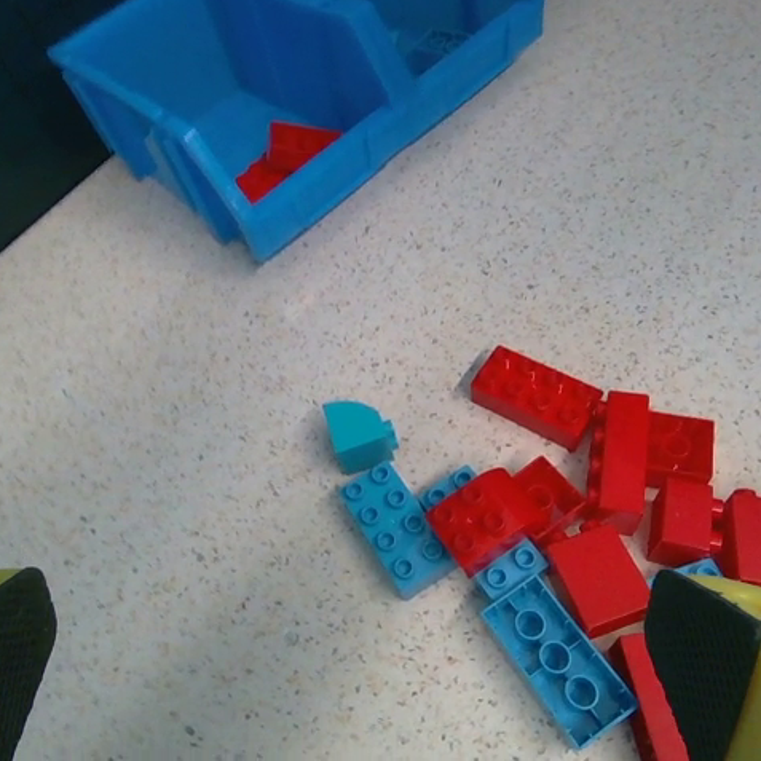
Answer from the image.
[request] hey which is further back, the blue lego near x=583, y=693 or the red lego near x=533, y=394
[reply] The red lego, by depth.
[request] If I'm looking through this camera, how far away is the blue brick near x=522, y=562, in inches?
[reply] Looks like 11.3 in.
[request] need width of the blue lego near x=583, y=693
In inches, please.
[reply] About 1.2 in, judging by the image.
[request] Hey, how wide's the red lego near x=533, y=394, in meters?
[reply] Something like 0.034 m.
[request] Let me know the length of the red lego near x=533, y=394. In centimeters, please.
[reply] That's around 6.2 cm.
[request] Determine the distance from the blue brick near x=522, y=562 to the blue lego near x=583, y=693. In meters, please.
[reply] That's roughly 0.058 m.
